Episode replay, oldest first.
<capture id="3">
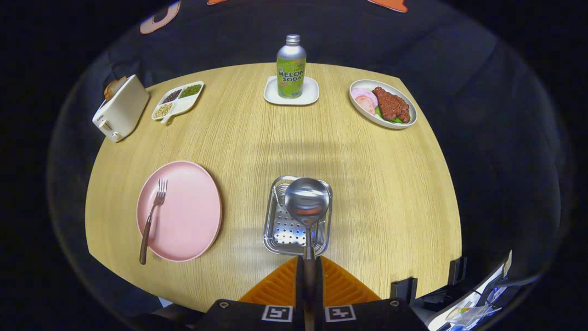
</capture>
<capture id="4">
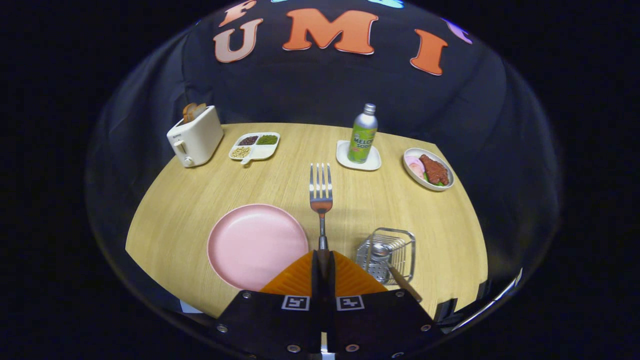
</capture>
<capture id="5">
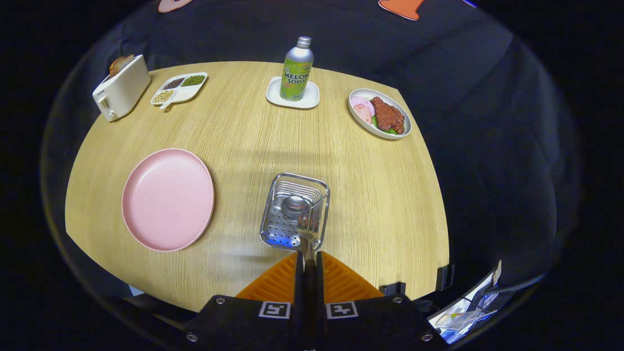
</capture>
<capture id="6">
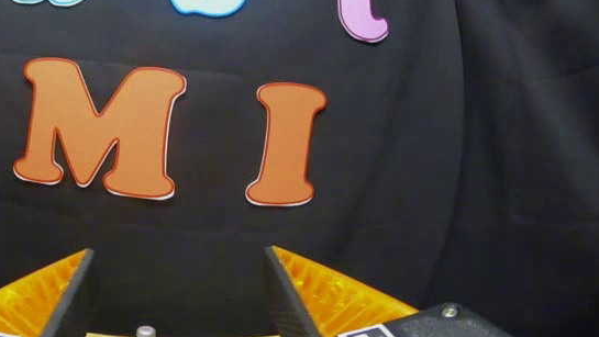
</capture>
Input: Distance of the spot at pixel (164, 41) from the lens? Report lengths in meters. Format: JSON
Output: {"answer_m": 0.674}
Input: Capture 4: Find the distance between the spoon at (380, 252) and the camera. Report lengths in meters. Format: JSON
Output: {"answer_m": 0.273}
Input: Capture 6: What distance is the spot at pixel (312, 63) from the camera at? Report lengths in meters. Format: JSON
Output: {"answer_m": 0.789}
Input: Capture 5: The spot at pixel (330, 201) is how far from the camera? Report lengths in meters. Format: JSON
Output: {"answer_m": 0.336}
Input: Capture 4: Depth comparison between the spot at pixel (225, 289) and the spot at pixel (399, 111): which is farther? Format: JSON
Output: {"answer": "spot at pixel (399, 111)"}
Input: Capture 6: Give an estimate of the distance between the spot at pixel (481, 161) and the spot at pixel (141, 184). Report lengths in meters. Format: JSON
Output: {"answer_m": 0.833}
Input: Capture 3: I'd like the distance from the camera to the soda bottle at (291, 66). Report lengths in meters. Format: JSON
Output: {"answer_m": 0.327}
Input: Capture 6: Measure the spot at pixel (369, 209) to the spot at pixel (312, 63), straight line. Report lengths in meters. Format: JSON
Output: {"answer_m": 0.417}
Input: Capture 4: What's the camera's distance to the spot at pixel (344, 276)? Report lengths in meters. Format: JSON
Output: {"answer_m": 0.094}
